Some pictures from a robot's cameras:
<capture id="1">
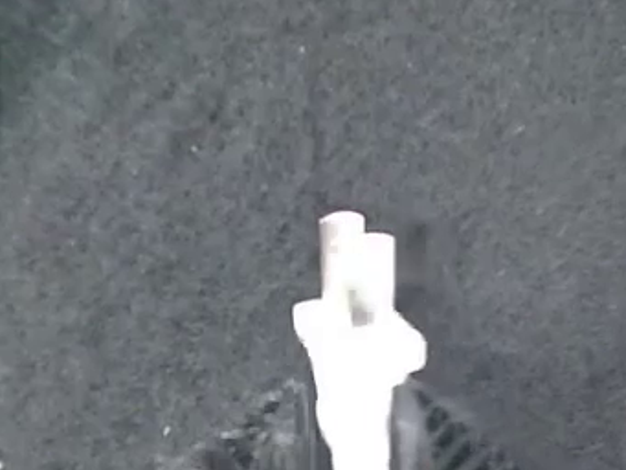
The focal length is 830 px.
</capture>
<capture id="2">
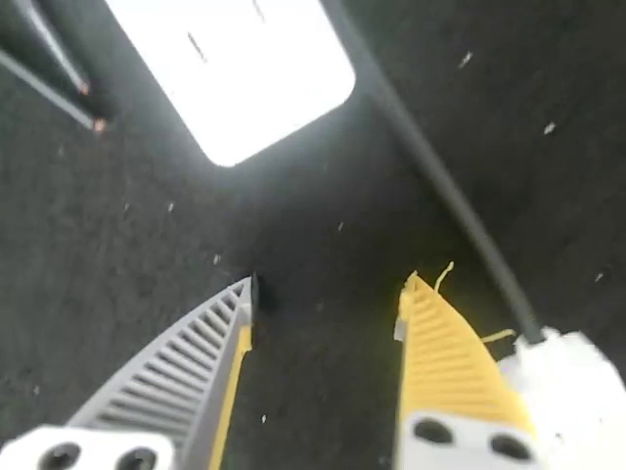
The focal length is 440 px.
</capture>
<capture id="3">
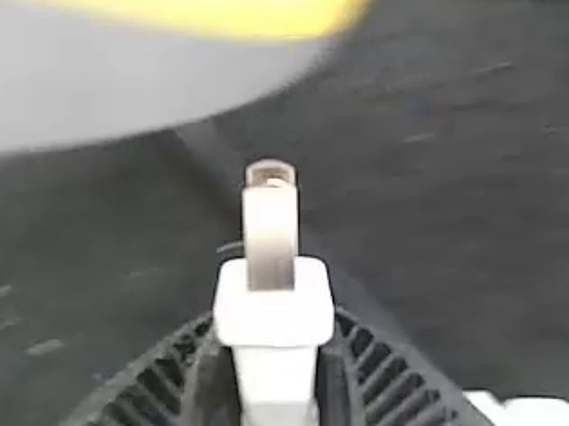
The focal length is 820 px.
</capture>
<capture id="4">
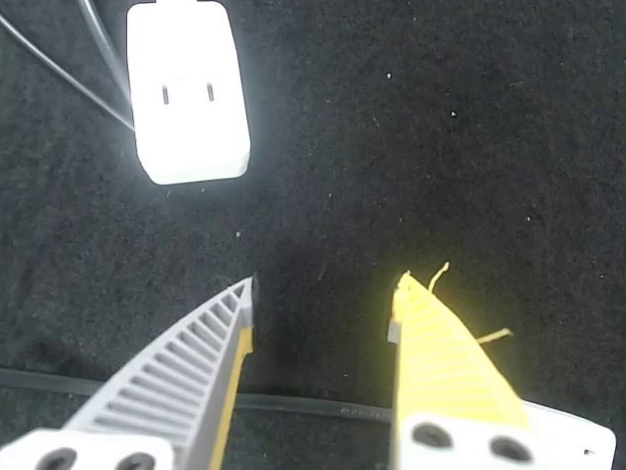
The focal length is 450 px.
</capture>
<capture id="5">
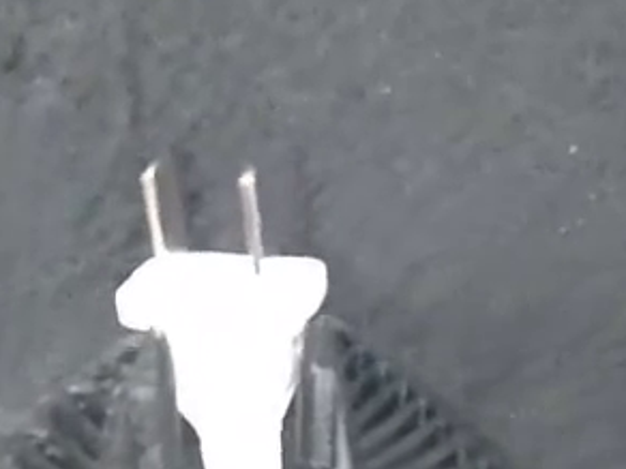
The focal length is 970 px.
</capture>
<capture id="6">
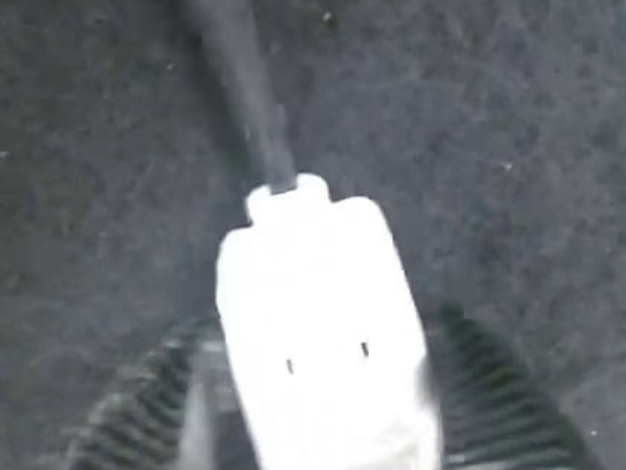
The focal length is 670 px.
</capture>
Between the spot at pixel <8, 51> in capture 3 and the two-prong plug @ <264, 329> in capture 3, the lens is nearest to the spot at pixel <8, 51> in capture 3.
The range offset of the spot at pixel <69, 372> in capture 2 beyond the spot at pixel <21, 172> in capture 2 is 2.4 cm.
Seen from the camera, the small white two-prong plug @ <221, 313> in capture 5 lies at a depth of 11.7 cm.
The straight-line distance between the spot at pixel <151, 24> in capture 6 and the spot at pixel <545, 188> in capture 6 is 7.0 cm.
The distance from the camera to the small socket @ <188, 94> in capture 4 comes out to 12.4 cm.
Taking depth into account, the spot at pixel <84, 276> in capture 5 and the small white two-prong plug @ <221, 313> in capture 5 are 1.9 cm apart.
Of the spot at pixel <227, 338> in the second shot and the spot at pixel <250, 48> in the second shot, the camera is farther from the spot at pixel <227, 338> in the second shot.
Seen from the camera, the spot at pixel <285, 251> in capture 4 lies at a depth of 14.9 cm.
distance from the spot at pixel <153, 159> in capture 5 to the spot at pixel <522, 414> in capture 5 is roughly 6.2 cm
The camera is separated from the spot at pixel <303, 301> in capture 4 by 14.9 cm.
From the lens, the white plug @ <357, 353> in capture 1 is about 11.5 cm away.
